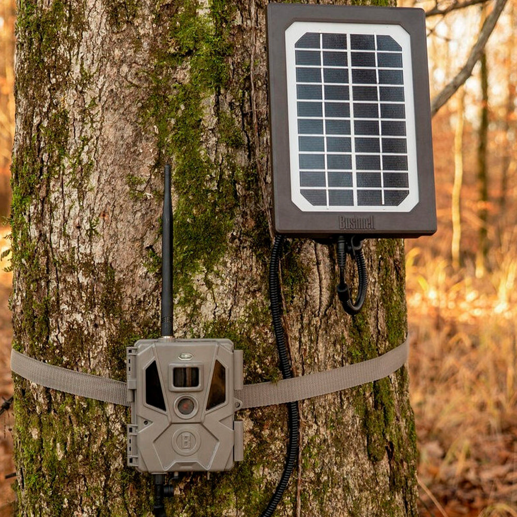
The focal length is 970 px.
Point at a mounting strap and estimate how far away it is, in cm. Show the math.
Position in the image: (243, 396)
Edge pixels: (14, 371), (405, 362)
Span in the image = sqrt((405 - 14)**2 + (371 - 362)**2) = 391 px
True span ~ 43.4 cm
Depth = focal length * true span / span in the image = 970 * 43.4 / 391 = 107.7 cm
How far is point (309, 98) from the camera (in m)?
1.016
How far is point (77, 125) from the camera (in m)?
1.061
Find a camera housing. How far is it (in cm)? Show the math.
Position in the image: (183, 405)
Edge pixels: (183, 339), (183, 471)
Span in the image = 471 - 339 = 132 px
True span ~ 13.5 cm
Depth = focal length * true span / span in the image = 970 * 13.5 / 132 = 99.2 cm
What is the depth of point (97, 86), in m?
1.056
